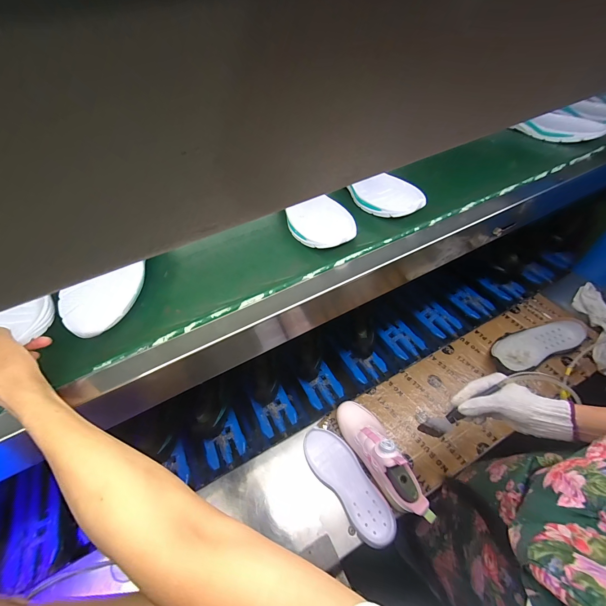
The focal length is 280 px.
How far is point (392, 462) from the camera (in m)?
0.519
